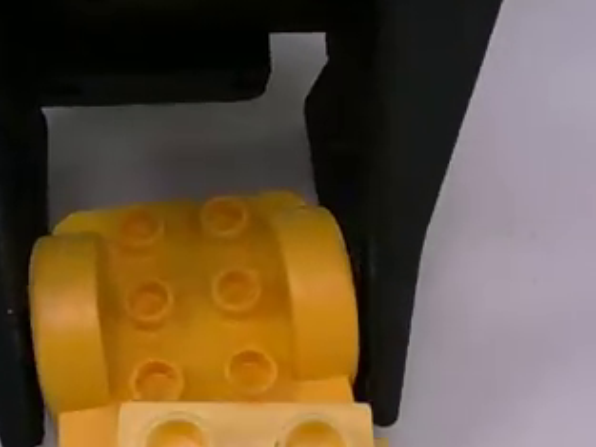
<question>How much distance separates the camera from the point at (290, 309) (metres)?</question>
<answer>It's roughly 0.126 m from the lens.</answer>
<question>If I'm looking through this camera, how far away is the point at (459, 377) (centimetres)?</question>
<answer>About 15.6 cm from the camera.</answer>
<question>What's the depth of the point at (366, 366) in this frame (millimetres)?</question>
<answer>Approximately 139 mm.</answer>
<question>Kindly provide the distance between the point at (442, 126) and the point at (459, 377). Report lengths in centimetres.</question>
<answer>They're about 5.7 cm apart.</answer>
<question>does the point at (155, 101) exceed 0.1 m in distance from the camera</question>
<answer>yes</answer>
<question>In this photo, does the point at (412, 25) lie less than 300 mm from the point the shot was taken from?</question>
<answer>yes</answer>
